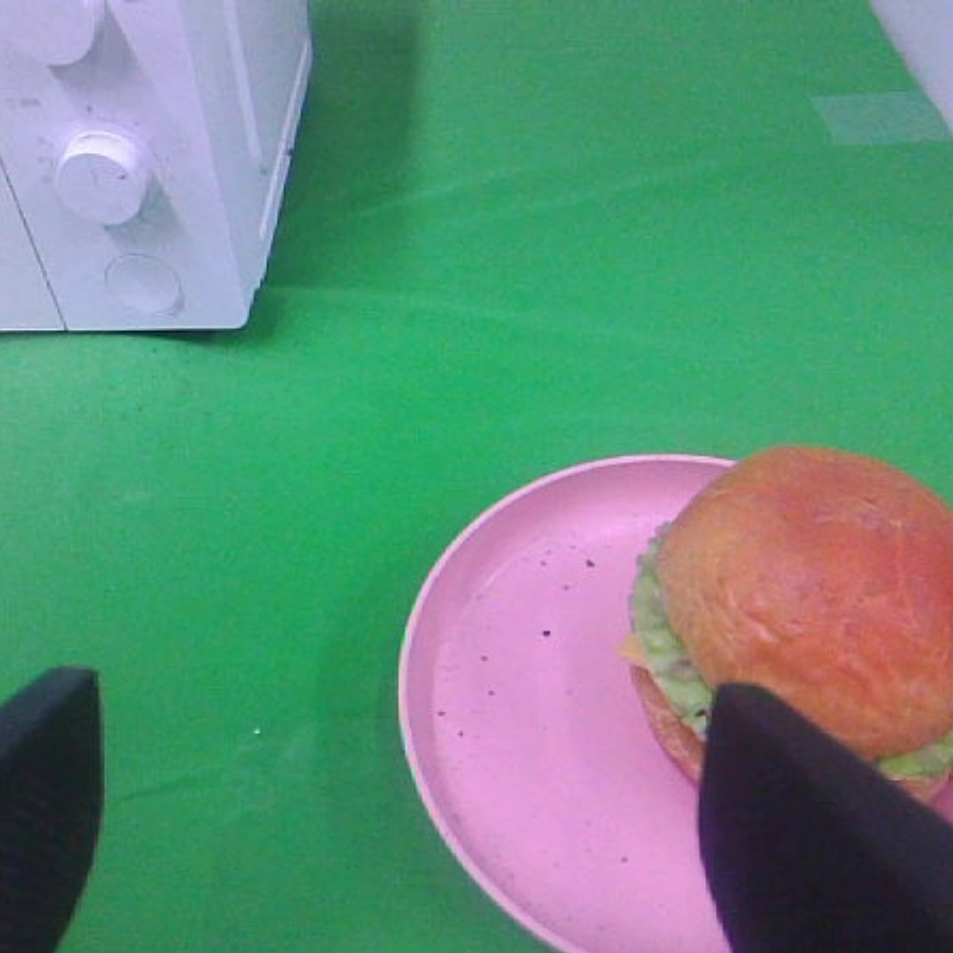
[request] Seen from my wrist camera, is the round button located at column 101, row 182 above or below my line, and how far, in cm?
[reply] Up: 3.2 centimeters.
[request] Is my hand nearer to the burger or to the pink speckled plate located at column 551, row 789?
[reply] The burger.
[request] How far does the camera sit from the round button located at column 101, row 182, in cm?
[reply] Approximately 45.4 centimeters.
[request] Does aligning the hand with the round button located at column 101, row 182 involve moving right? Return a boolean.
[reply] False
